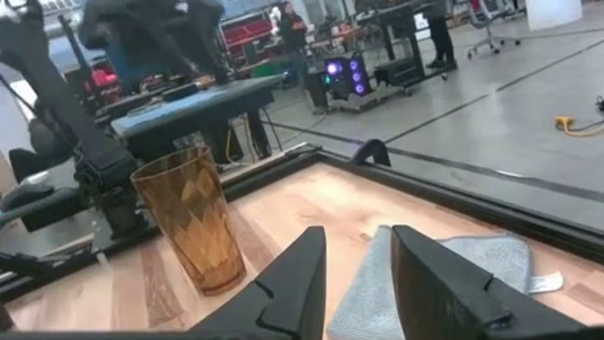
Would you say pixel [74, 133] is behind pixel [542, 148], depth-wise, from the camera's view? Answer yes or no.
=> No.
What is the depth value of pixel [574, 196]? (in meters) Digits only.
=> 1.96
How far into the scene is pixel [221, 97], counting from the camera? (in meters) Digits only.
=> 1.15
